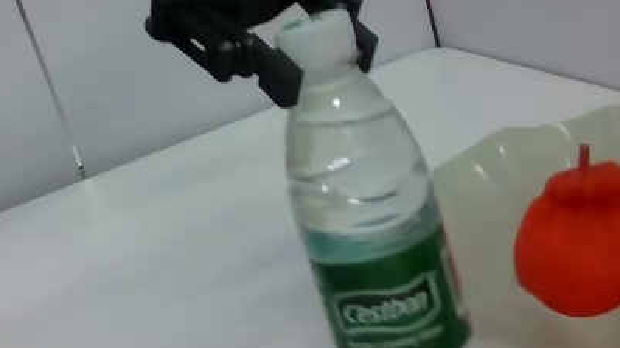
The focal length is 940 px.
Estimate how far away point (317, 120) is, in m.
0.402
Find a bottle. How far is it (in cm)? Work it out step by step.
Position in the image: (361, 179)
Edge pixels: (305, 246), (436, 206)
Apparent size = sqrt((436 - 305)^2 + (246 - 206)^2) = 137 px
Actual size: about 5.9 cm
Distance = focal length * actual size / apparent size = 940 * 5.9 / 137 = 40.5 cm
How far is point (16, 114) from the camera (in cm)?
92.6
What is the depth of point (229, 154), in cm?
89.6
